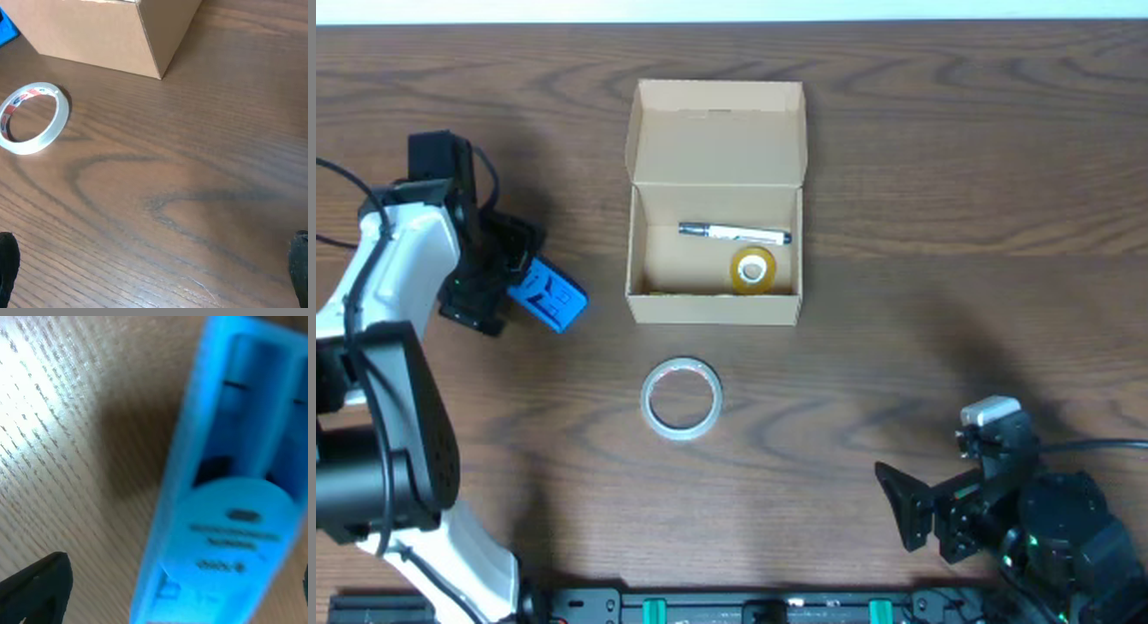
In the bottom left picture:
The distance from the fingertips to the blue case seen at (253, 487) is 3.7 centimetres.
